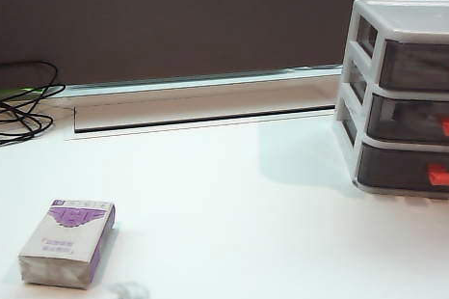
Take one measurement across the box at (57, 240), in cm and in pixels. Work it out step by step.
Real size ≈ 5.6 cm
Edges: (31, 237), (103, 246)
Apparent size = √((103 − 31)² + (246 − 237)²) = 73 px
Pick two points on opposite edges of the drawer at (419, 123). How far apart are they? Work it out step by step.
Real size ≈ 3.8 cm
Edges: (418, 142), (422, 100)
Apparent size = √((422 − 418)² + (142 − 100)²) = 42 px
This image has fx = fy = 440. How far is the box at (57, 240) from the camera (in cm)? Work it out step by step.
Depth = focal length × real size ÷ apparent size = 440 × 5.6 ÷ 73 = 33.8 cm
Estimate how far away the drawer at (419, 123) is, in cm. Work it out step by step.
Depth = focal length × real size ÷ apparent size = 440 × 3.8 ÷ 42 = 39.8 cm
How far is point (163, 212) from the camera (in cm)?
40.8
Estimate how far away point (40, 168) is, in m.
0.480
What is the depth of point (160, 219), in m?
0.399
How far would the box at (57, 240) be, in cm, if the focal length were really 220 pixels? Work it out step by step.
Depth = focal length × real size ÷ apparent size = 220 × 5.6 ÷ 73 = 16.9 cm
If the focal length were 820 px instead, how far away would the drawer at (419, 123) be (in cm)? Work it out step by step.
Depth = focal length × real size ÷ apparent size = 820 × 3.8 ÷ 42 = 74.2 cm
